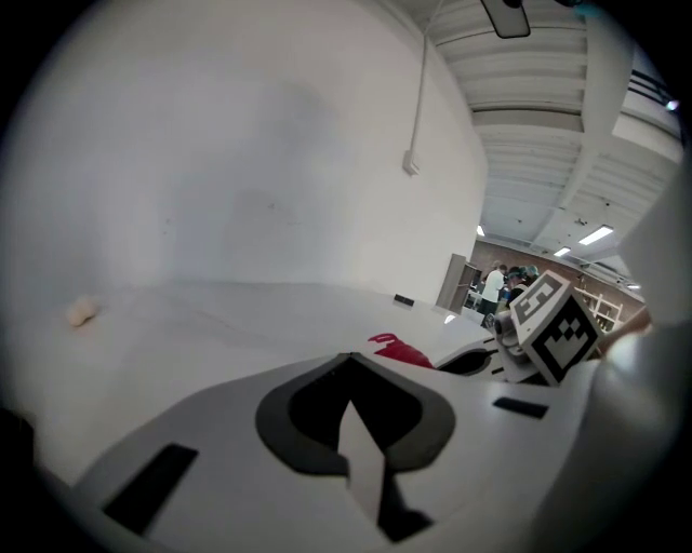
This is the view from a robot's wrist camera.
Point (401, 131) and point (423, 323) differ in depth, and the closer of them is point (423, 323).
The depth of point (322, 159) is 40 cm.
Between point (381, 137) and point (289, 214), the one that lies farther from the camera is point (381, 137).
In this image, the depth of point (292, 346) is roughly 23 cm.
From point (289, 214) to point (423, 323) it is 48 cm.
